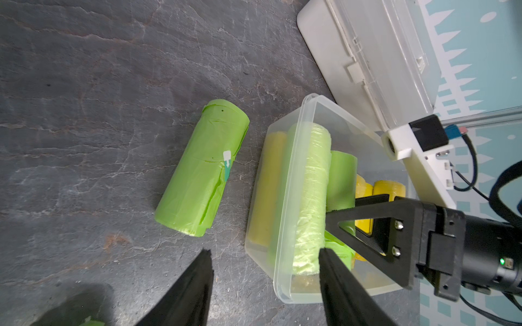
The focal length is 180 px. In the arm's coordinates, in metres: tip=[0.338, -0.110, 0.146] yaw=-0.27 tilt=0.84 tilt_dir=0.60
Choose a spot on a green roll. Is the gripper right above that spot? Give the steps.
Green roll: at (189, 203)
Spot straight below the gripper: (206, 229)
Offset right in the picture: about -0.018 m
Offset up in the picture: about 0.023 m
Picture right, in the arm's axes = (cos(yaw), sin(yaw)) = (cos(-0.27), sin(-0.27)) = (0.964, -0.267)
Picture up, in the arm's axes = (-sin(yaw), cos(yaw)) = (0.267, 0.964)
Move = offset right * picture right + offset up * picture up = -0.018 * (0.964, -0.267) + 0.023 * (0.267, 0.964) = (-0.011, 0.027) m
Goal = tip + move = (0.338, -0.110) + (-0.011, 0.027) = (0.327, -0.083) m
Distance to move = sqrt((-0.011)^2 + 0.027^2) = 0.029 m
Lined up (within 0.02 m)? 0.029 >= 0.02, so no
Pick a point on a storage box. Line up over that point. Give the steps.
Storage box: at (367, 38)
Spot straight below the gripper: (206, 229)
Offset right in the picture: about 0.210 m
Offset up in the picture: about 0.238 m
Picture right, in the arm's axes = (cos(yaw), sin(yaw)) = (cos(-0.27), sin(-0.27)) = (0.964, -0.267)
Picture up, in the arm's axes = (-sin(yaw), cos(yaw)) = (0.267, 0.964)
Move = offset right * picture right + offset up * picture up = 0.210 * (0.964, -0.267) + 0.238 * (0.267, 0.964) = (0.266, 0.173) m
Goal = tip + move = (0.338, -0.110) + (0.266, 0.173) = (0.604, 0.063) m
Distance to move = sqrt(0.266^2 + 0.173^2) = 0.317 m
Already lined up (within 0.02 m)? 0.317 >= 0.02, so no
